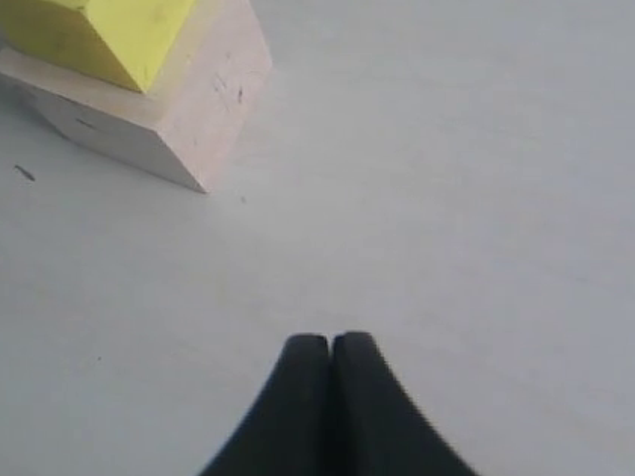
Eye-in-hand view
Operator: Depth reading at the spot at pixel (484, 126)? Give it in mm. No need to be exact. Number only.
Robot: 359
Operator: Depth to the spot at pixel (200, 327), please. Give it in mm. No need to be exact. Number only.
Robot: 349
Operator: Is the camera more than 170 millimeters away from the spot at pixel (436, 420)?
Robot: yes
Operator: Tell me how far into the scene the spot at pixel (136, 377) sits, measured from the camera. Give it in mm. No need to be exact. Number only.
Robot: 346
